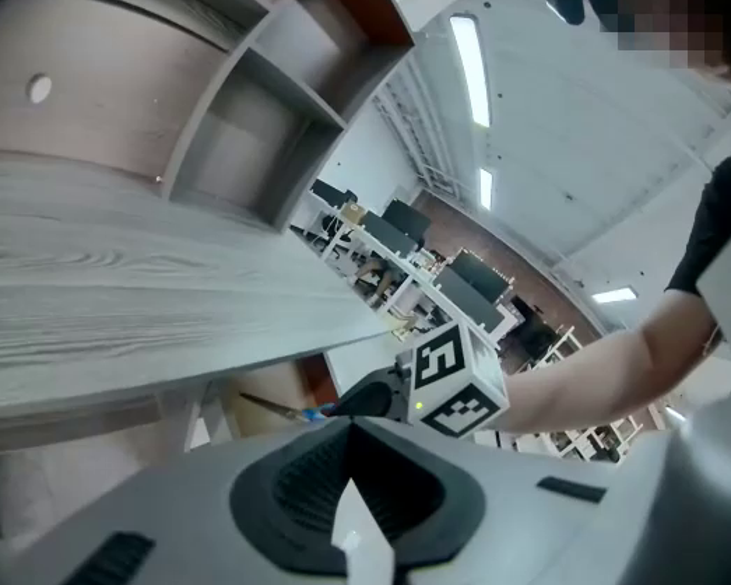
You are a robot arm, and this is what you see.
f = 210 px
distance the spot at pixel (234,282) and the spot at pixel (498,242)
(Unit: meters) 5.12
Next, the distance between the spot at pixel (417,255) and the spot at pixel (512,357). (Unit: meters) 2.76
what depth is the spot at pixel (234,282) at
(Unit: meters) 0.21
